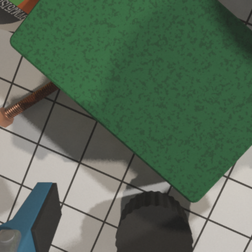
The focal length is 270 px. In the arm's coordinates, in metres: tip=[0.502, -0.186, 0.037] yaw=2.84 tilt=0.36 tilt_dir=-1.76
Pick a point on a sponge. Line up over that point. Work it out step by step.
Sponge: at (164, 79)
Going straight down, the gripper lands at: (160, 178)
Gap right in the image ≈ 0.000 m
Gap up in the image ≈ 0.053 m
Image right, in the arm's axes = (cos(yaw), sin(yaw)) = (cos(2.84), sin(2.84)) = (-0.955, 0.297)
Image up, in the arm's axes = (-sin(yaw), cos(yaw)) = (-0.297, -0.955)
Move = gap right * image right + gap up * image up = 0.000 * (-0.955, 0.297) + 0.053 * (-0.297, -0.955) = (-0.016, -0.051) m
Goal = tip + move = (0.502, -0.186) + (-0.016, -0.051) = (0.486, -0.237) m
Distance to move = sqrt((-0.016)^2 + (-0.051)^2) = 0.053 m
Lined up before moving (within 0.02 m)? 0.053 >= 0.02, so no
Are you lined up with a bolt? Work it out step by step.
Bolt: at (12, 112)
Going straight down, the gripper lands at: (160, 178)
Gap right in the image ≈ -0.081 m
Gap up in the image ≈ 0.039 m
Image right, in the arm's axes = (cos(yaw), sin(yaw)) = (cos(2.84), sin(2.84)) = (-0.955, 0.297)
Image up, in the arm's axes = (-sin(yaw), cos(yaw)) = (-0.297, -0.955)
Move = gap right * image right + gap up * image up = -0.081 * (-0.955, 0.297) + 0.039 * (-0.297, -0.955) = (0.066, -0.061) m
Goal = tip + move = (0.502, -0.186) + (0.066, -0.061) = (0.568, -0.247) m
Distance to move = sqrt(0.066^2 + (-0.061)^2) = 0.090 m
Lined up (within 0.02 m)? 0.090 >= 0.02, so no
